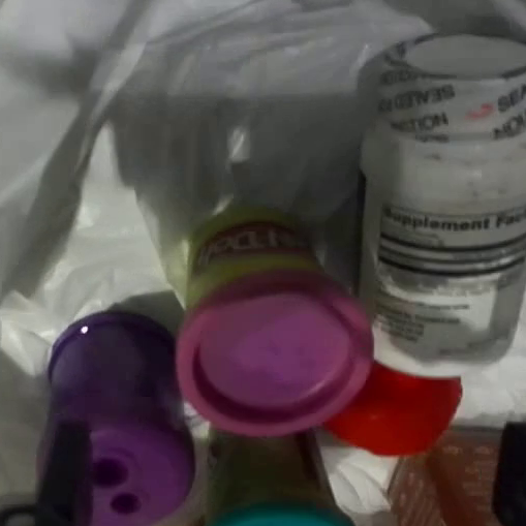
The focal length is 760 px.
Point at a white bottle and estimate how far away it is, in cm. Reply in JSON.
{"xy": [461, 144], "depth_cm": 17.4}
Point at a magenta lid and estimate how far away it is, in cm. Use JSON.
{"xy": [272, 358], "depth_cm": 19.6}
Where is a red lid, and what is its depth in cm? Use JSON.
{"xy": [396, 418], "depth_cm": 22.8}
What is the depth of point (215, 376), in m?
0.200
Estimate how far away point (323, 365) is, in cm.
19.7
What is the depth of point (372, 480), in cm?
29.7
